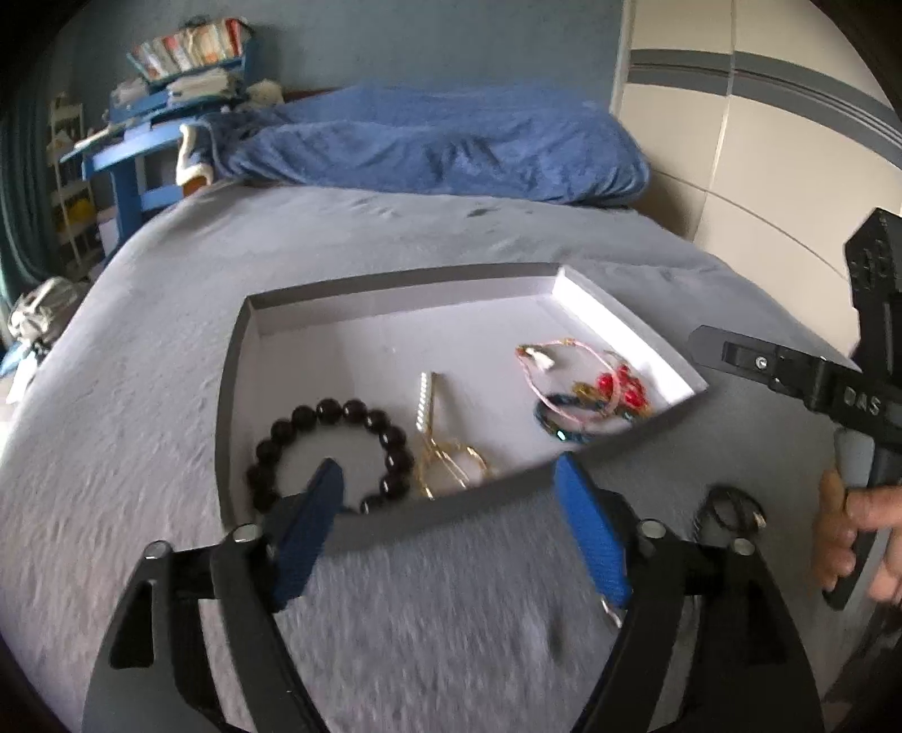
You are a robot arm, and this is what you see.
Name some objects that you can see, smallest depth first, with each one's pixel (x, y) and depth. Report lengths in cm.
1. black bead bracelet: [394, 485]; 15.2 cm
2. gold hair clip: [433, 451]; 18.0 cm
3. white shallow box: [371, 339]; 25.2 cm
4. blue blanket: [533, 144]; 82.4 cm

